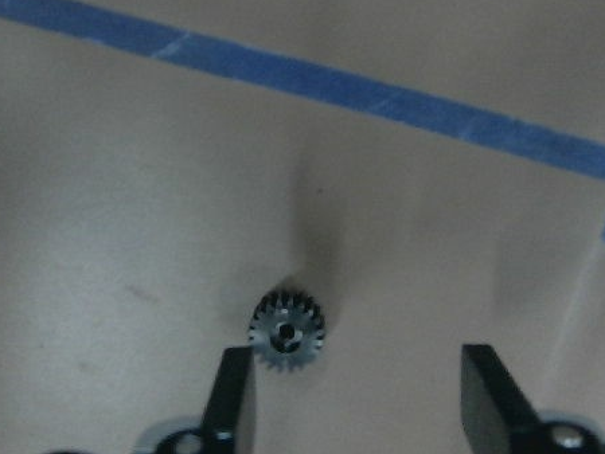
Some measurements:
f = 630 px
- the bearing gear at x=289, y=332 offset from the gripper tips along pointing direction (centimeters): 3
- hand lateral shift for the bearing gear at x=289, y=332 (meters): left 0.02
